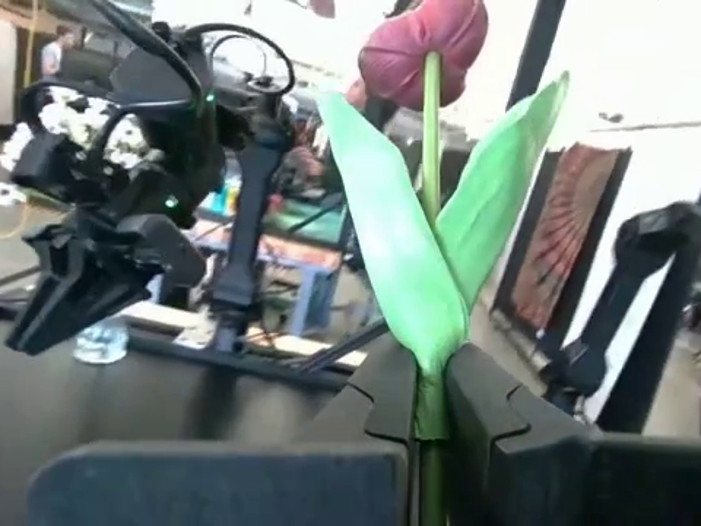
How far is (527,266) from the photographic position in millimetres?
4018

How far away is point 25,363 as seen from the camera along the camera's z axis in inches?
27.26

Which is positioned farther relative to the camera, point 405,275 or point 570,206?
point 570,206

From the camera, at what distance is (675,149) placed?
2478 mm

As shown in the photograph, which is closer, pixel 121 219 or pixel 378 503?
pixel 378 503

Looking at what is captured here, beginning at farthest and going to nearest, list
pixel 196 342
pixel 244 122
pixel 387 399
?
pixel 196 342 > pixel 244 122 > pixel 387 399

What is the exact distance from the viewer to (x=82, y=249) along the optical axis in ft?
1.050

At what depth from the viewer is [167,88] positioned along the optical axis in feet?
1.086

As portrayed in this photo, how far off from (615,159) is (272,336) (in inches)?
116.32

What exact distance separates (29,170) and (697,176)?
9.051 ft

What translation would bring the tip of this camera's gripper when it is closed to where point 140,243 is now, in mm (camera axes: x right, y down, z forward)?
(-146, -32, 193)

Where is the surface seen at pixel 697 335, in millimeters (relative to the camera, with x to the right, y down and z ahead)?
(3282, 683, 4231)

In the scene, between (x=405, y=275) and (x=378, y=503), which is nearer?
(x=378, y=503)

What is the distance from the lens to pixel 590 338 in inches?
30.83

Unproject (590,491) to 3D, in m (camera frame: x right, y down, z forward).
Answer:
(0.020, 0.019, 0.038)

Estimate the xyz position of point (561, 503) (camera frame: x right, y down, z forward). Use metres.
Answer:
(0.020, 0.022, 0.042)

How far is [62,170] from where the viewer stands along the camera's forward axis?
0.313m

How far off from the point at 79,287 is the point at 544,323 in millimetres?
3605

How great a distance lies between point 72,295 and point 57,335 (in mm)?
27

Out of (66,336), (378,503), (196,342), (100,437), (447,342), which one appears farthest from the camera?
(196,342)

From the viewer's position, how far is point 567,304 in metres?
3.240

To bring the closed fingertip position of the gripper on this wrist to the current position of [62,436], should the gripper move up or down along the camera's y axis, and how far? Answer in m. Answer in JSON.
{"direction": "down", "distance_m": 0.182}

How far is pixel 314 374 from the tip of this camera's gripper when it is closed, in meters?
0.744

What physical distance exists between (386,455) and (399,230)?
67 mm

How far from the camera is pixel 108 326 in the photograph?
29.33 inches

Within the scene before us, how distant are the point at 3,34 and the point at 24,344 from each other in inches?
224.96

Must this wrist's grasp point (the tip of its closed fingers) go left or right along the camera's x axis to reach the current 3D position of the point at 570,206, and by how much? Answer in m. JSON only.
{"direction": "right", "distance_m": 1.639}
